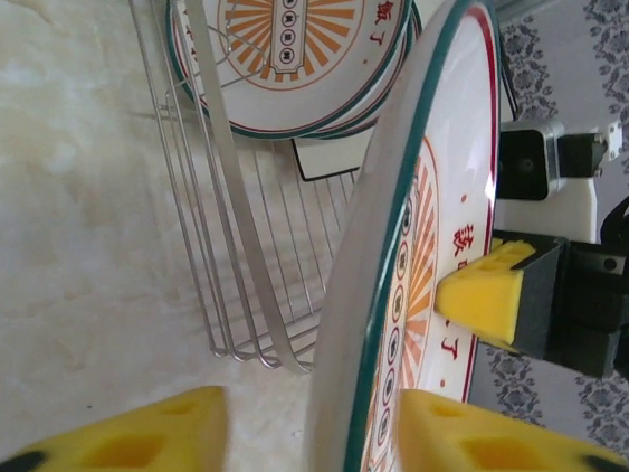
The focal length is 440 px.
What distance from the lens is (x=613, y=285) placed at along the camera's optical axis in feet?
0.73

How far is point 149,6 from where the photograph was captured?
0.38 m

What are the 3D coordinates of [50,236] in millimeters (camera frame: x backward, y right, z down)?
(-272, -166, 0)

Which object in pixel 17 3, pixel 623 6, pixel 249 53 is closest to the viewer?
pixel 17 3

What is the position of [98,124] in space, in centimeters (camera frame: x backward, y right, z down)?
(-31.7, -15.6, -8.0)

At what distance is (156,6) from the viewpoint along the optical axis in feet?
1.27

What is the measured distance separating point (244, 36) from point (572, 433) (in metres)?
0.80

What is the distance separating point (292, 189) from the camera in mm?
491

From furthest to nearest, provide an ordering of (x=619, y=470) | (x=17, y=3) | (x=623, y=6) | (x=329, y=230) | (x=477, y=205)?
1. (x=623, y=6)
2. (x=329, y=230)
3. (x=17, y=3)
4. (x=477, y=205)
5. (x=619, y=470)

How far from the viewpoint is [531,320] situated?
8.34 inches

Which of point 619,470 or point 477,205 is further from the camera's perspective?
point 477,205

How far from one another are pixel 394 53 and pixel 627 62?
0.54 m

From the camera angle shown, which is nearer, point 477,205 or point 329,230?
point 477,205

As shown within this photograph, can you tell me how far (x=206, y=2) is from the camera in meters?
0.37

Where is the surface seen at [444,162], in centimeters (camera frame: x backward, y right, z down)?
(-16.8, 4.9, -2.8)

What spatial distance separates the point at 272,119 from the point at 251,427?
25.9 cm

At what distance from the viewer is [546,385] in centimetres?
75.0

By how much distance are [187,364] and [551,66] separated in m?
0.70

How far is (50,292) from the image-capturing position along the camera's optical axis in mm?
265

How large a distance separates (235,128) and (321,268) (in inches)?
7.91

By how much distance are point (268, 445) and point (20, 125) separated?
31.0 cm

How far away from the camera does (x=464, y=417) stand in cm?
7.6

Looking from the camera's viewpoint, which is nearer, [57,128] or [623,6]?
[57,128]
